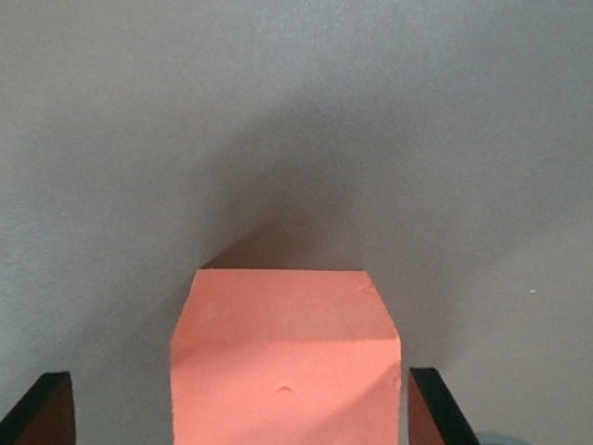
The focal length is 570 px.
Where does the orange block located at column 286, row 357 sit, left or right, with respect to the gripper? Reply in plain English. Right, as far as I can tell.
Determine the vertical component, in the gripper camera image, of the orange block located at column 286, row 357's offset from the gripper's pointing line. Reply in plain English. Target offset 1 cm up.
